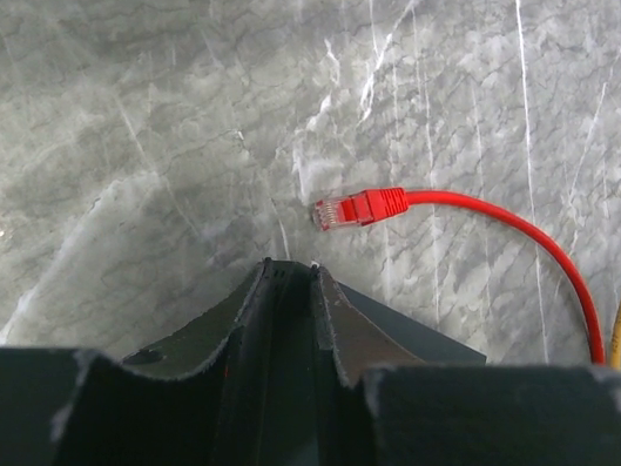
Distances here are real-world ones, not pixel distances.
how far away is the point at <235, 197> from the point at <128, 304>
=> 5.2 centimetres
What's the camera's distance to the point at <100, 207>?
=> 14.6 centimetres
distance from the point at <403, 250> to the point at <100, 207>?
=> 12.5 centimetres
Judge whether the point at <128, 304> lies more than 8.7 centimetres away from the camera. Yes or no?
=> yes
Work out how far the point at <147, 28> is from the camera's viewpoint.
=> 15.5 centimetres
